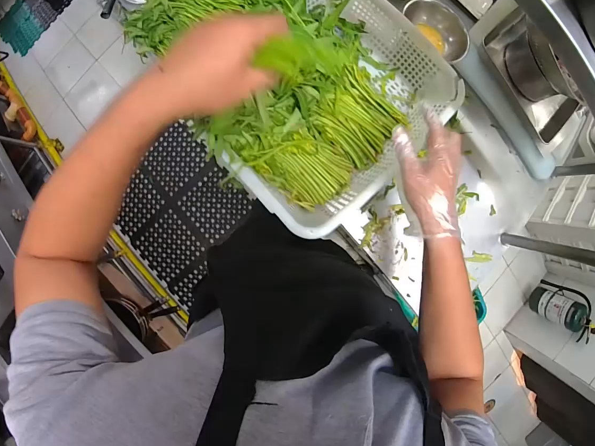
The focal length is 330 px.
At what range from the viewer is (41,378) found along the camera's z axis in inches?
6.30

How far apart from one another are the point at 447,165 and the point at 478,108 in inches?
14.67

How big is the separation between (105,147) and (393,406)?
1.178 feet

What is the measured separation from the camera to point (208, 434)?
0.610ft

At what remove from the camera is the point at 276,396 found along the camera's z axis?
23.9cm

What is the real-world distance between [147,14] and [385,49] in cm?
48.3

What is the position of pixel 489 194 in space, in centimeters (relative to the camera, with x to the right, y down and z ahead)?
(45.6, -5.5, 66.9)

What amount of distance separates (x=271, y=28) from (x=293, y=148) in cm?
29.5

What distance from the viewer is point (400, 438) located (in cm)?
22.5

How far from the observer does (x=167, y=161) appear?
4.798 feet

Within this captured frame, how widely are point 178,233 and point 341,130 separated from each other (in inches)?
45.14

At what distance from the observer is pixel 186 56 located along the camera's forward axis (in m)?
0.234

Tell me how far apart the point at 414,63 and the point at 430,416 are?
610 mm

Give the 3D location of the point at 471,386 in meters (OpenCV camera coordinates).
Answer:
(0.249, 0.224, 0.362)

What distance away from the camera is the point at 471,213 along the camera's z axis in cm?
66.7

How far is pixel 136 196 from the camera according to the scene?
1472 millimetres

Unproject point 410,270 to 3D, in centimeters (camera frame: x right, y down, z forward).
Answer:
(24.7, 10.5, 67.7)

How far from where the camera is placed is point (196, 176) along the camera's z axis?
1.463 meters
